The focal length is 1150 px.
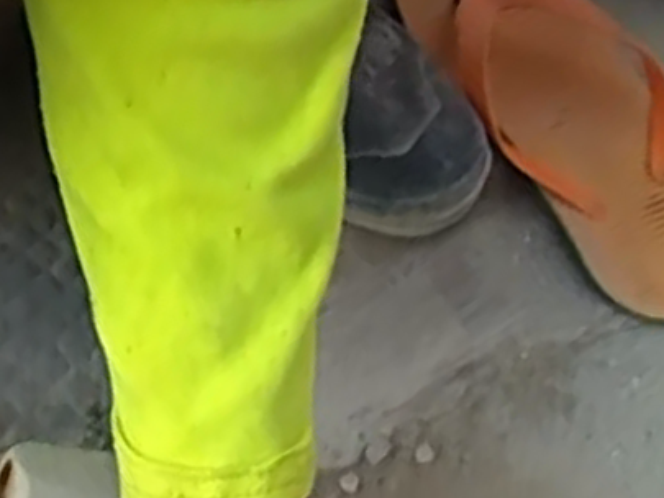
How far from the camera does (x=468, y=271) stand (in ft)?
1.69

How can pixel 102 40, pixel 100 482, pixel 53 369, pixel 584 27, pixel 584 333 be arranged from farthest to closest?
pixel 584 27 > pixel 584 333 > pixel 53 369 > pixel 100 482 > pixel 102 40

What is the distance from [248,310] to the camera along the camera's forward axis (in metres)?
0.28

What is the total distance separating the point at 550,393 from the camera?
1.574 ft

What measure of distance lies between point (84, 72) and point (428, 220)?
0.25 metres

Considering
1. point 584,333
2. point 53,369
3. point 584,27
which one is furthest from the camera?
point 584,27

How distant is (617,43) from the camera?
21.65 inches

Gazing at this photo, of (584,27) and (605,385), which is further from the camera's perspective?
(584,27)

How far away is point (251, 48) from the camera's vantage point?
26.9 centimetres

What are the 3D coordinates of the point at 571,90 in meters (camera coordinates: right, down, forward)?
(0.116, -0.076, 0.550)

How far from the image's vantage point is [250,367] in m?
0.28

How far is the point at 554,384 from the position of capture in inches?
18.96

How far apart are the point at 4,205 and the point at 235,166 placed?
244 millimetres

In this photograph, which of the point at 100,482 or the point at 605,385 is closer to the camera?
the point at 100,482

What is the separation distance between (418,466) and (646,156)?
0.627 ft

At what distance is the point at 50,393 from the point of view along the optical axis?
437mm

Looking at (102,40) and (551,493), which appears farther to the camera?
(551,493)

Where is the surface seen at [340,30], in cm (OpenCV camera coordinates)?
(0.2, -5.4, 28.1)

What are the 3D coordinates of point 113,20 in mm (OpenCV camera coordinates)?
(-49, -52, 264)

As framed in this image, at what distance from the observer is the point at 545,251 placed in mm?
520

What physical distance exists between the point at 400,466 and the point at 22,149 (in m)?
0.21

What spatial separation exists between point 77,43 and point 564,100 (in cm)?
32.9
